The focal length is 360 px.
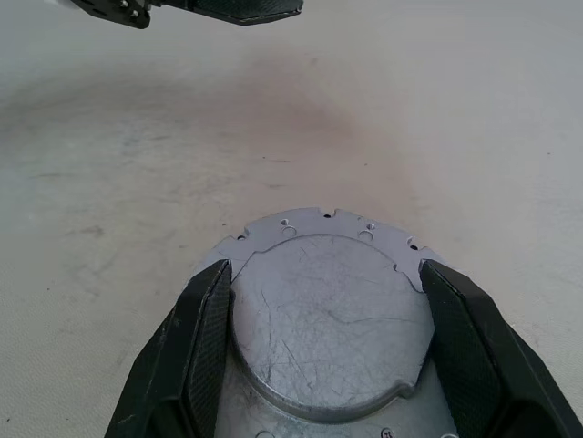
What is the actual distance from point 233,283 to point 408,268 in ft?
0.171

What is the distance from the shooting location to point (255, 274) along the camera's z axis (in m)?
0.106

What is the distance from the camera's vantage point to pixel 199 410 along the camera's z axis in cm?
6.9

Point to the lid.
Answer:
(319, 275)

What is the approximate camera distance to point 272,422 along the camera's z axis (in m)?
0.083

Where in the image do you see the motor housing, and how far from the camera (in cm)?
(328,316), 9.6 cm

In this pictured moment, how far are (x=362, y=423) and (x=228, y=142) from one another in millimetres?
154

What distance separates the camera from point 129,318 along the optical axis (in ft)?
0.418

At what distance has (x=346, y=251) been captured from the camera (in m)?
0.111

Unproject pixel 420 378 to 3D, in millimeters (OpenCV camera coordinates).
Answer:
(33, 39, 88)

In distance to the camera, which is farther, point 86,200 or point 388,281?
point 86,200

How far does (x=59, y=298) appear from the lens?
0.133 m

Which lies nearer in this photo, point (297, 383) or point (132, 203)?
point (297, 383)

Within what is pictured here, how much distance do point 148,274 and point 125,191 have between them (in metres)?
0.054

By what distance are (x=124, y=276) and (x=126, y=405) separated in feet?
0.284

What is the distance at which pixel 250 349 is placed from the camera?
90mm

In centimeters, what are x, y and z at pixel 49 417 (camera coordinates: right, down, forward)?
(-7.0, 5.9, 10.5)

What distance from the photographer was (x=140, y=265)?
5.65 inches

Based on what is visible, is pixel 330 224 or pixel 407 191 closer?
pixel 330 224
